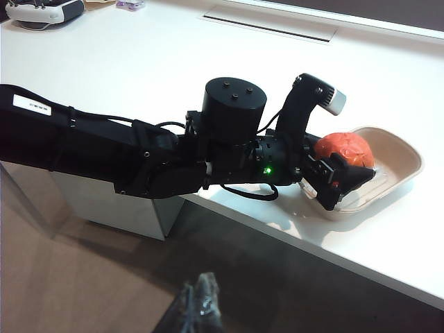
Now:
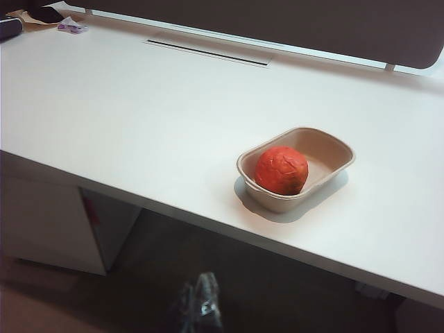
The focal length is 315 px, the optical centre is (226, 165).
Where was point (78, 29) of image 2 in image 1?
[136, 6]
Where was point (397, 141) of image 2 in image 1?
out of view
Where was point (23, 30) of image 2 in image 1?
[85, 10]
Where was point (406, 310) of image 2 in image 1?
out of view
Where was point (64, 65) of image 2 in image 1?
[125, 49]
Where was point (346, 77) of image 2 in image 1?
[420, 55]
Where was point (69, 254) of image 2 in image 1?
[132, 220]
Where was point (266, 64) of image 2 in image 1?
[328, 40]
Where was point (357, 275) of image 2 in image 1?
[413, 294]
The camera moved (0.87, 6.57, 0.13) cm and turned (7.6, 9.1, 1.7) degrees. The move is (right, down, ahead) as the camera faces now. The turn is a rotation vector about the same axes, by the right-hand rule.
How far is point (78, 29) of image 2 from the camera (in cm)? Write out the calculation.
In image 1: (136, 6)
Lens distortion: small
With the camera's turn undone = (136, 6) rotated by (-7.6, -9.1, -1.7) degrees = (82, 51)
Parallax in y = 51 - 29 = 22 px
Pixels from centre = 51 - 165 = -114 px
Depth = (focal length * move down - pixels from centre * move ahead) / parallax = (315 * 6.57 - (-114) * 0.13) / 22 = (2069.55 - (-14.82)) / 22 = 2084.37 / 22 = 94.7 cm
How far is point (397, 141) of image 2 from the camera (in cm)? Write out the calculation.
In image 1: out of view, so can't triangulate
Depth ~ 60.4 cm
